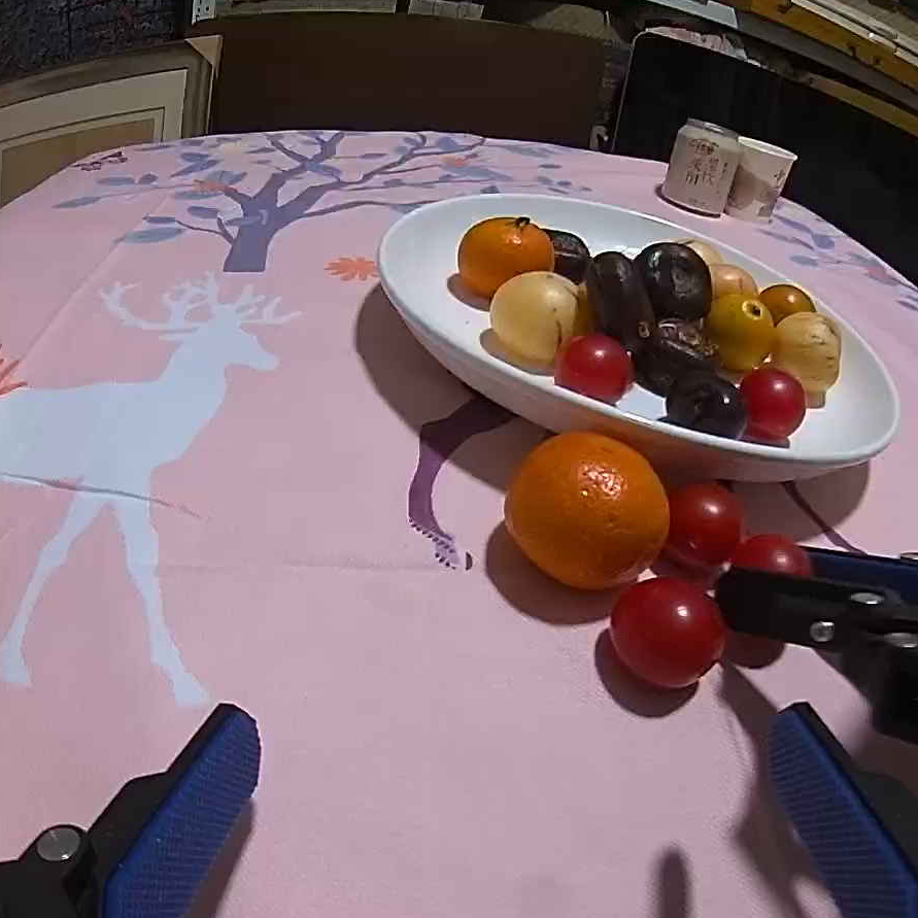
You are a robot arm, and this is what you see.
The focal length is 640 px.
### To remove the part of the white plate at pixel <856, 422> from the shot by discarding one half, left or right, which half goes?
right

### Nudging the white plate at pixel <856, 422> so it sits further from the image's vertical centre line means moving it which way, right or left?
right

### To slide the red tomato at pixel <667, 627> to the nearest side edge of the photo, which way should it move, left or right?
right

